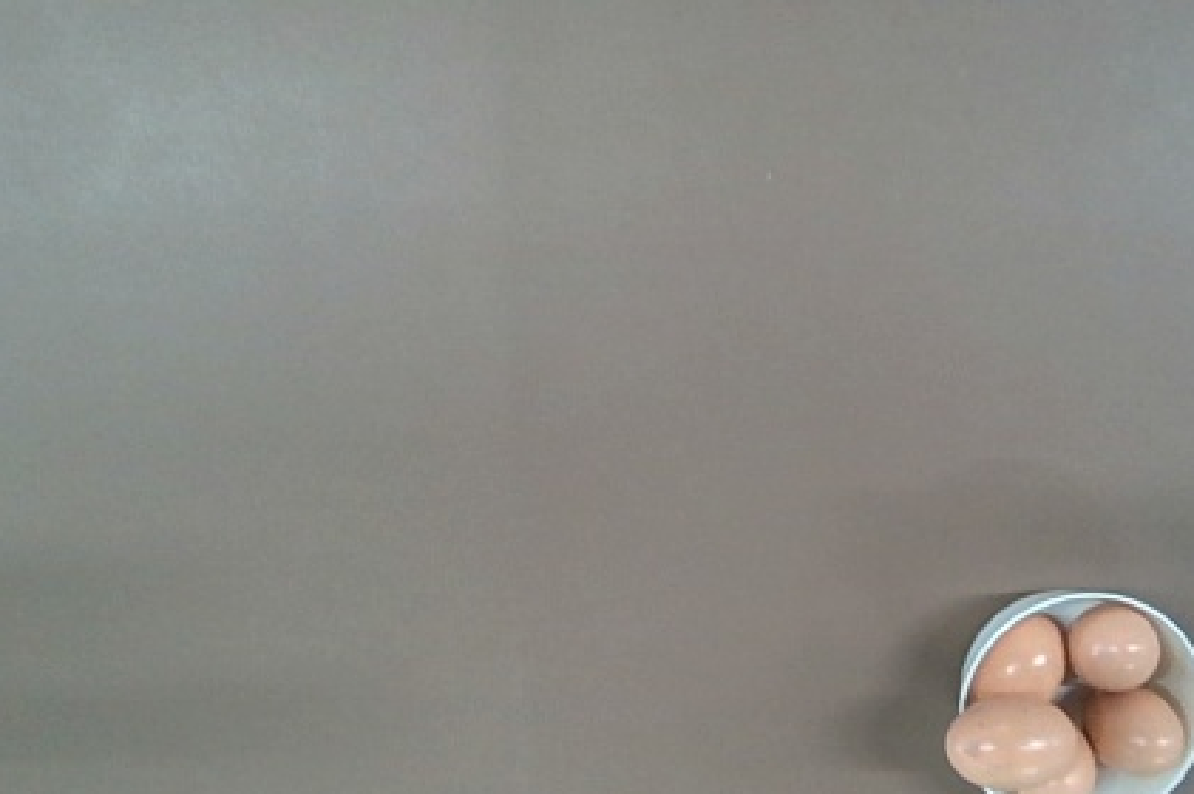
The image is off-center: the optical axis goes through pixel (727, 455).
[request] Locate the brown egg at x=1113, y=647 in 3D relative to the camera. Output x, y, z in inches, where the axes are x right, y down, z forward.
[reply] 7.0, 3.5, 20.0
